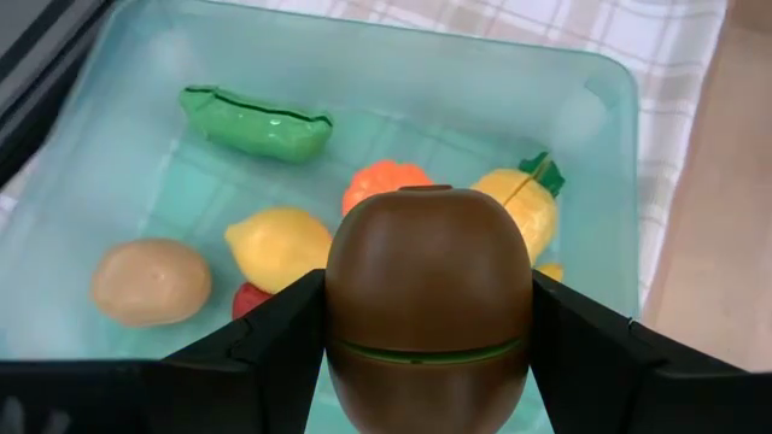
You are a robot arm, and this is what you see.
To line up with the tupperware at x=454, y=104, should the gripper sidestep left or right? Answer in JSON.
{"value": "right"}

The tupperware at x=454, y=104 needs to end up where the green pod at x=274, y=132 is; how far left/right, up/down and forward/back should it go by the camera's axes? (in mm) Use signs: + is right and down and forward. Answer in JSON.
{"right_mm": -101, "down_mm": 20, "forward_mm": -16}

